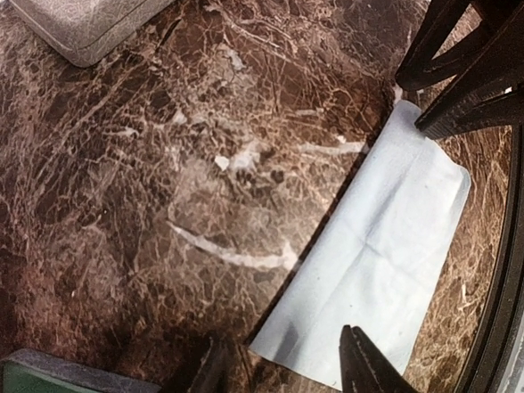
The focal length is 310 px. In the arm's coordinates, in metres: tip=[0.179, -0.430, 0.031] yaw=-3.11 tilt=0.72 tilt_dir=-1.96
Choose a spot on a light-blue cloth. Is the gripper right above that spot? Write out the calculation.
Light-blue cloth: pixel (369, 274)
Where the gripper would land: (269, 330)
Gap right in the picture ≈ 0.047 m
Gap up in the picture ≈ 0.019 m
Picture right, in the arm's axes = (cos(yaw), sin(yaw)) = (cos(-3.11), sin(-3.11)) = (-1.000, -0.032)
Picture up, in the arm's axes = (-sin(yaw), cos(yaw)) = (0.032, -1.000)
Move = gap right × picture right + gap up × picture up = 0.047 × (-1.000, -0.032) + 0.019 × (0.032, -1.000) = (-0.046, -0.021) m
Goal = tip + move = (0.179, -0.430) + (-0.046, -0.021) = (0.133, -0.451) m
Distance to move = √((-0.046)² + (-0.021)²) = 0.051 m
Lined up (within 0.02 m)? 0.051 ≥ 0.02, so no
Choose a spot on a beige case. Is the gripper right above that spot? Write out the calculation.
Beige case: pixel (84, 9)
Where the gripper would land: (269, 330)
Gap right in the picture ≈ -0.075 m
Gap up in the picture ≈ 0.105 m
Picture right, in the arm's axes = (cos(yaw), sin(yaw)) = (cos(-3.11), sin(-3.11)) = (-1.000, -0.032)
Picture up, in the arm's axes = (-sin(yaw), cos(yaw)) = (0.032, -1.000)
Move = gap right × picture right + gap up × picture up = -0.075 × (-1.000, -0.032) + 0.105 × (0.032, -1.000) = (0.078, -0.103) m
Goal = tip + move = (0.179, -0.430) + (0.078, -0.103) = (0.257, -0.533) m
Distance to move = √(0.078² + (-0.103)²) = 0.129 m
Lined up (within 0.02 m)? 0.129 ≥ 0.02, so no
